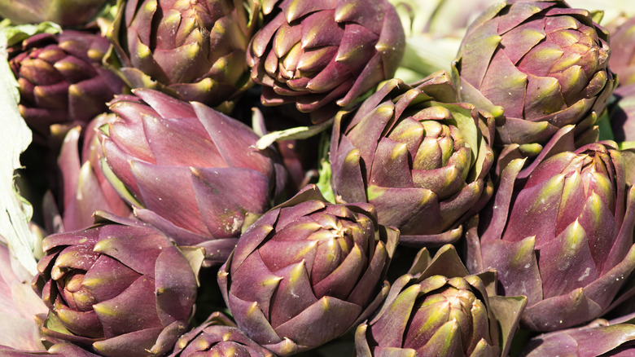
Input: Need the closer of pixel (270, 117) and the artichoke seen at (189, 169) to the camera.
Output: It's the artichoke seen at (189, 169).
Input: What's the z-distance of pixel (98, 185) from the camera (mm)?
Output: 443 millimetres, roughly.
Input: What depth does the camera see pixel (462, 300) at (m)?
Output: Its depth is about 0.377 metres.
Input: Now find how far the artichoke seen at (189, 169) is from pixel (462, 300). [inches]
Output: Just about 5.3 inches.
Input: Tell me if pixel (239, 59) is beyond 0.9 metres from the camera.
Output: no
